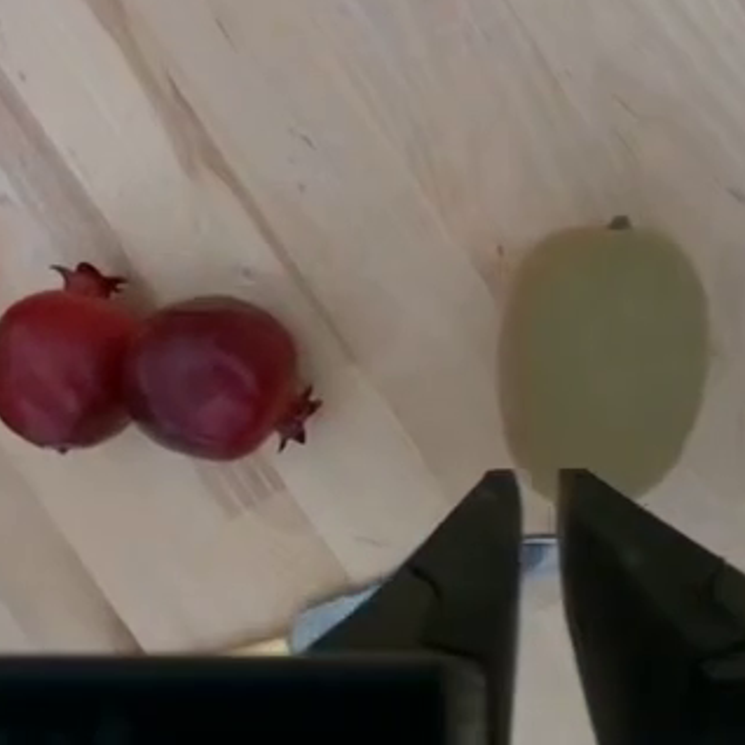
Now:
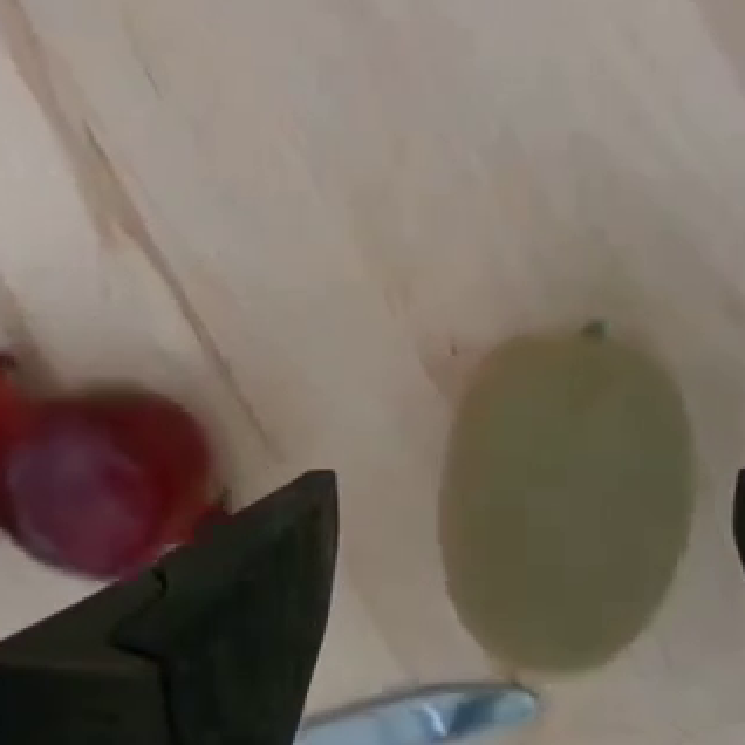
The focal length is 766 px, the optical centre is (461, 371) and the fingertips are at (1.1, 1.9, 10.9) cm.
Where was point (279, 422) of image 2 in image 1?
[353, 325]
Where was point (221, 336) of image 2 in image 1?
[298, 255]
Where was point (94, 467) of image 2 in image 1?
[207, 365]
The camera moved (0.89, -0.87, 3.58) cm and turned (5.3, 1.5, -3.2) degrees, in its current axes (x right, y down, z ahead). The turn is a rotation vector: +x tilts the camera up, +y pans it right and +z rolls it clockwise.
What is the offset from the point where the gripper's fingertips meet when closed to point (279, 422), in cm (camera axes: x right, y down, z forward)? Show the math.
In image 1: (353, 325)
Lens distortion: small
Corrected for the turn = (353, 325) rotated by (-5.3, -1.5, 3.2) degrees = (333, 389)
Parallax in x = 333 - 279 = 54 px
Pixels from centre = 333 - 461 = -128 px
Depth = (focal length * move right - pixels from centre * move ahead) / parallax = (766 * 0.89 - (-128) * 3.58) / 54 = (681.74 - (-458.24)) / 54 = 1139.98 / 54 = 21.1 cm
Right of the camera = (x - centre x) * depth / focal length = (279 - 461) * 21.1 / 766 = -5.0 cm
Down from the camera = (y - centre y) * depth / focal length = (422 - 371) * 21.1 / 766 = 1.4 cm
From the fingertips = (right, down, depth) - fingertips = (-5.0, 1.4, 21.1) - (1.1, 1.9, 10.9) = (-6.1, -0.5, 10.2) cm
If I closed now, would that point be between the fingertips? no
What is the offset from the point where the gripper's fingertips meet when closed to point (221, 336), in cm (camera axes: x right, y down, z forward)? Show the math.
In image 1: (298, 255)
Lens distortion: small
Corrected for the turn = (298, 255) rotated by (-5.3, -1.5, 3.2) degrees = (283, 317)
Parallax in x = 283 - 221 = 62 px
Pixels from centre = 283 - 461 = -178 px
Depth = (focal length * move right - pixels from centre * move ahead) / parallax = (766 * 0.89 - (-178) * 3.58) / 62 = (681.74 - (-637.24)) / 62 = 1318.98 / 62 = 21.3 cm
Right of the camera = (x - centre x) * depth / focal length = (221 - 461) * 21.3 / 766 = -6.7 cm
Down from the camera = (y - centre y) * depth / focal length = (336 - 371) * 21.3 / 766 = -1.0 cm
From the fingertips = (right, down, depth) - fingertips = (-6.7, -1.0, 21.3) - (1.1, 1.9, 10.9) = (-7.8, -2.9, 10.4) cm
If I closed now, would that point be between the fingertips? no
